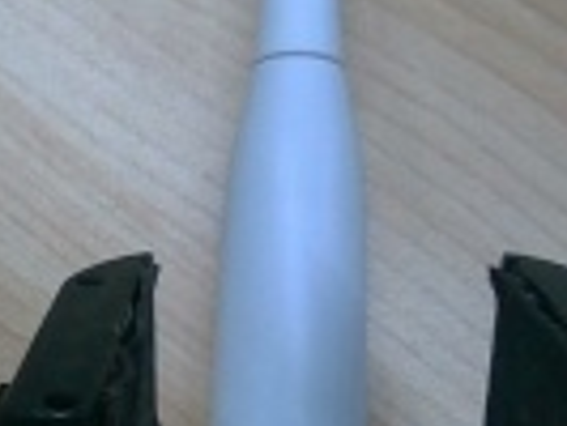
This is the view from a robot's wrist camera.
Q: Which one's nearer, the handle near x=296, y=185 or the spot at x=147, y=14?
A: The handle near x=296, y=185
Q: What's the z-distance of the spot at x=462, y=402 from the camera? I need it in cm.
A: 16.1 cm
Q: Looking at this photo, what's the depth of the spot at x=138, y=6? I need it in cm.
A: 17.6 cm
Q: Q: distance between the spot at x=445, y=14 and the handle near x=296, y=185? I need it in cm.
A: 5.2 cm
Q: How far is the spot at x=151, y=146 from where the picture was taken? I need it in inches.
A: 6.7 in
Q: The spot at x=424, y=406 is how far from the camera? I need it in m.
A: 0.161 m
